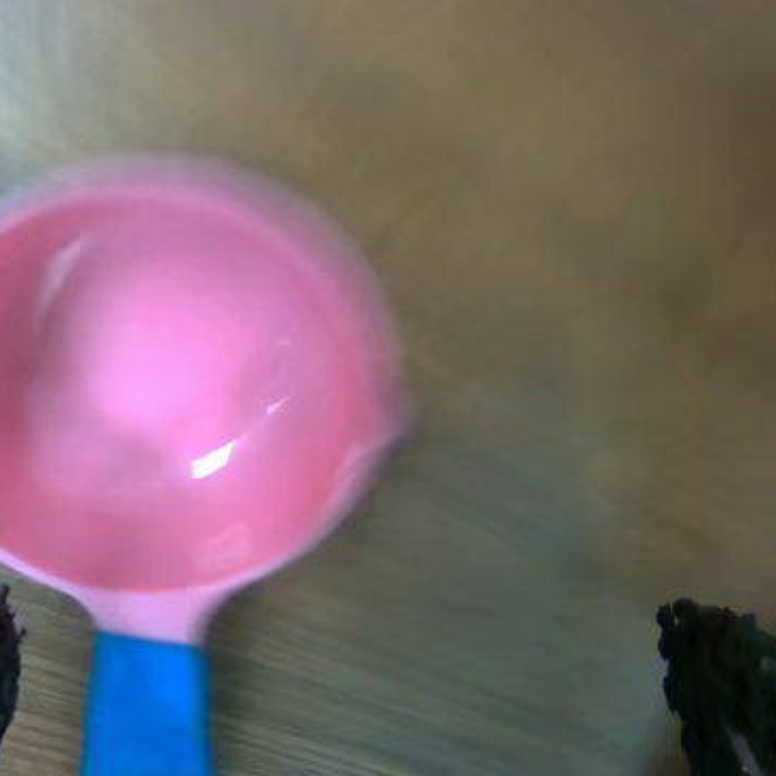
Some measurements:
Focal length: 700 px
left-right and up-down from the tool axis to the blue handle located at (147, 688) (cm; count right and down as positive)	(-3.6, 3.0)
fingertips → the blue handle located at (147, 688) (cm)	5.0
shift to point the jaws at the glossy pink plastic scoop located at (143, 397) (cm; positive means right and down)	(-4.1, -1.1)
